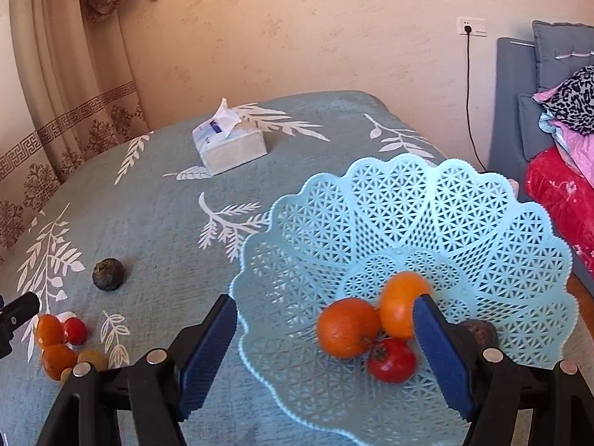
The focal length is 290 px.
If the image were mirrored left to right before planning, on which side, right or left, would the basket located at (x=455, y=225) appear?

left

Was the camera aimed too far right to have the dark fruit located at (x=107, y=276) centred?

yes

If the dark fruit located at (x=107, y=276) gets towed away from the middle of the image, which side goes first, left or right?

left

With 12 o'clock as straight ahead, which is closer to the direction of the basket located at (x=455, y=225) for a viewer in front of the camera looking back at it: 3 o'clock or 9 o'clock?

9 o'clock

